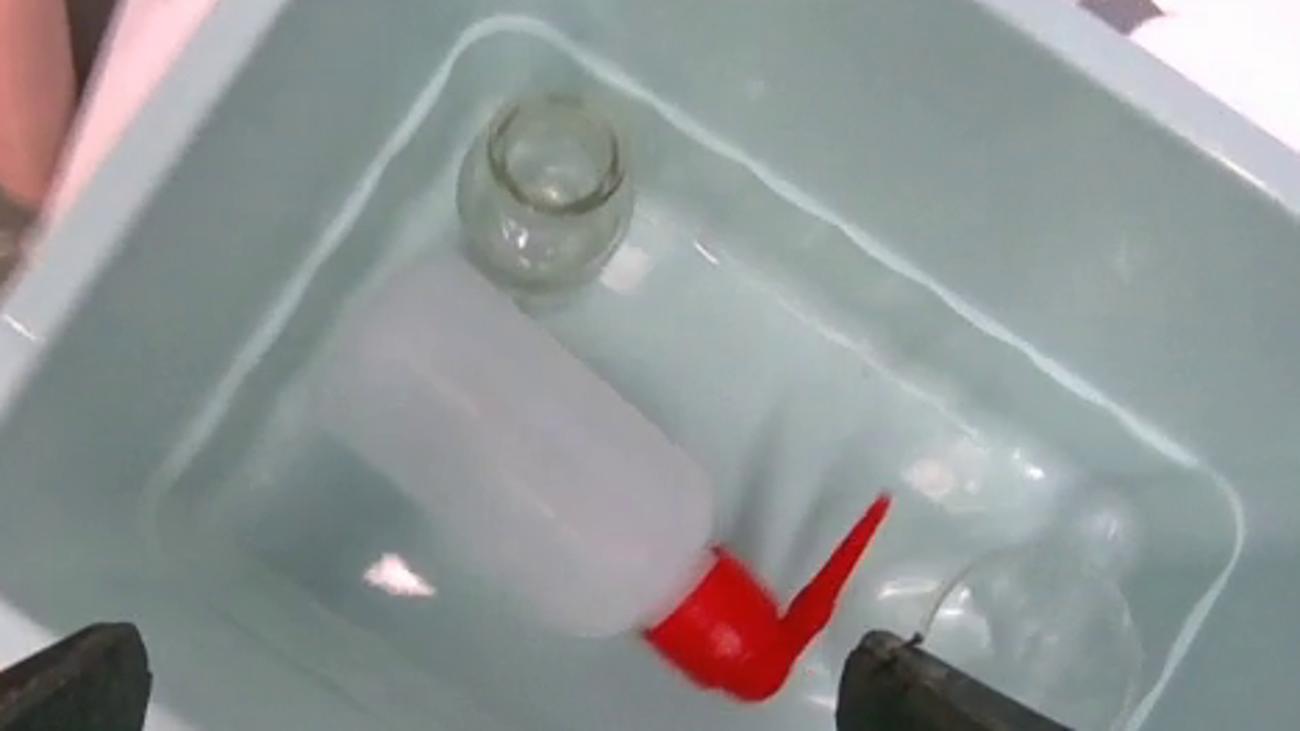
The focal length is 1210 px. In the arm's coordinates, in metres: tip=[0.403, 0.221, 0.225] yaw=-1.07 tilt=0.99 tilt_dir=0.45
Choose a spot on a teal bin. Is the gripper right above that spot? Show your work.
Teal bin: at (990, 284)
Spot straight below the gripper: (442, 647)
Gap right in the image ~ 0.142 m
Gap up in the image ~ 0.095 m
Image right, in the arm's axes = (cos(yaw), sin(yaw)) = (cos(-1.07), sin(-1.07)) = (0.480, -0.877)
Image up, in the arm's axes = (-sin(yaw), cos(yaw)) = (0.877, 0.480)
Move = gap right * image right + gap up * image up = 0.142 * (0.480, -0.877) + 0.095 * (0.877, 0.480) = (0.151, -0.079) m
Target = tip + move = (0.403, 0.221) + (0.151, -0.079) = (0.554, 0.142) m
Distance to move = sqrt(0.151**2 + (-0.079)**2) = 0.170 m
Lined up (within 0.02 m)? 0.170 >= 0.02, so no
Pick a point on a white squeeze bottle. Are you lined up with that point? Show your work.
White squeeze bottle: at (465, 407)
Spot straight below the gripper: (442, 647)
Gap right in the image ~ 0.005 m
Gap up in the image ~ 0.061 m
Image right, in the arm's axes = (cos(yaw), sin(yaw)) = (cos(-1.07), sin(-1.07)) = (0.480, -0.877)
Image up, in the arm's axes = (-sin(yaw), cos(yaw)) = (0.877, 0.480)
Move = gap right * image right + gap up * image up = 0.005 * (0.480, -0.877) + 0.061 * (0.877, 0.480) = (0.056, 0.025) m
Target = tip + move = (0.403, 0.221) + (0.056, 0.025) = (0.459, 0.246) m
Distance to move = sqrt(0.056**2 + 0.025**2) = 0.061 m
Lined up (within 0.02 m)? 0.061 >= 0.02, so no
